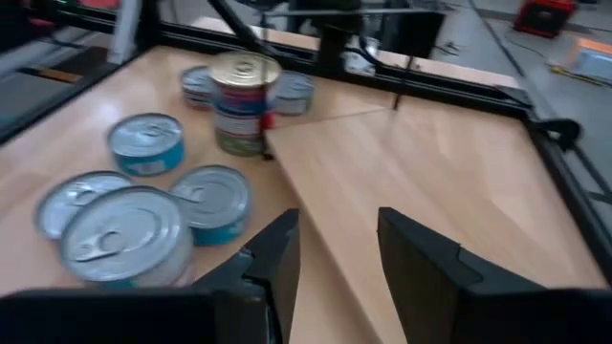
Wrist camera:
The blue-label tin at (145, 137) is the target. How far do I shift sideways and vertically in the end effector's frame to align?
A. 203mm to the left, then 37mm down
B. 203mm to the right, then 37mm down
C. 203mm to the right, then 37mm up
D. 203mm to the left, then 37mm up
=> A
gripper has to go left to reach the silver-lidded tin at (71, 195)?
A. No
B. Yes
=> B
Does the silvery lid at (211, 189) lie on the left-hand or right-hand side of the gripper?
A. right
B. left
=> B
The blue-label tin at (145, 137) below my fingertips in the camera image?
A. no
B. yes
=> A
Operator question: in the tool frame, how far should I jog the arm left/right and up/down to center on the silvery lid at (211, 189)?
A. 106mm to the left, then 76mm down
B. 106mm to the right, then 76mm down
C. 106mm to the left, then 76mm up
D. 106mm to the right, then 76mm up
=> A
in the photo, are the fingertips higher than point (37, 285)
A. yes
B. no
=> A
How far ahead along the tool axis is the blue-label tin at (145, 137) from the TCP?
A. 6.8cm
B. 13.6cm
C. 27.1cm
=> C
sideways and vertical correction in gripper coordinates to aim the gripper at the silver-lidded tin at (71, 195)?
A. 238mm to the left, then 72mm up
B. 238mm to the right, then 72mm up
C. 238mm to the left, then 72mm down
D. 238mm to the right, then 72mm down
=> C
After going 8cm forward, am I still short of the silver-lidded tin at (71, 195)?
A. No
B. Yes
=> B
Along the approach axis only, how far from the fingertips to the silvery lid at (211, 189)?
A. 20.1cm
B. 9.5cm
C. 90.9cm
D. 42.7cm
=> A
